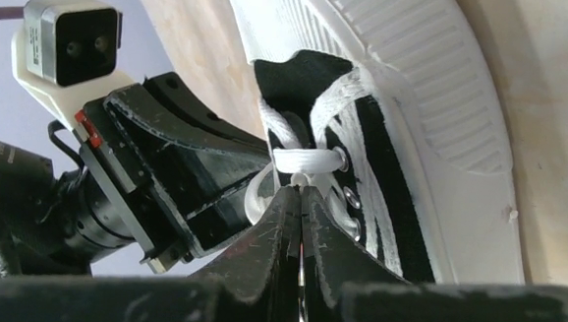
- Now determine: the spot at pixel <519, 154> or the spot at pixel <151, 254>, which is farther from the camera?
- The spot at pixel <151, 254>.
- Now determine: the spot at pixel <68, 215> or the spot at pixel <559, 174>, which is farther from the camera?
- The spot at pixel <68, 215>.
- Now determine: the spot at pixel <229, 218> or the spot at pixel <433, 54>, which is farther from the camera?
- The spot at pixel <229, 218>.
